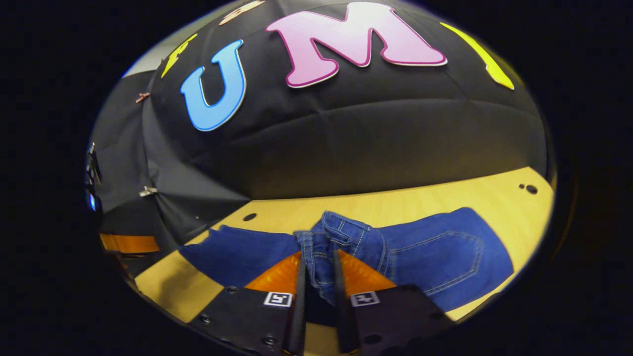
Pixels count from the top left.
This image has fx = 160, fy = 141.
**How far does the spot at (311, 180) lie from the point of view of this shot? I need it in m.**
0.433 meters, roughly.

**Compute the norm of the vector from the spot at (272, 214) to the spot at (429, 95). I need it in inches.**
Straight line: 20.8 inches.

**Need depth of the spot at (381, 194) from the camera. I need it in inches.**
It's roughly 14.9 inches from the lens.

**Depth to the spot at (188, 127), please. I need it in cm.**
The camera is 43.5 centimeters from the spot at (188, 127).

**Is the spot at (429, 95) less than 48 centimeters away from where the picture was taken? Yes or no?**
yes

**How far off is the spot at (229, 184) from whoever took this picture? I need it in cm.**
It's about 56.0 centimeters away.

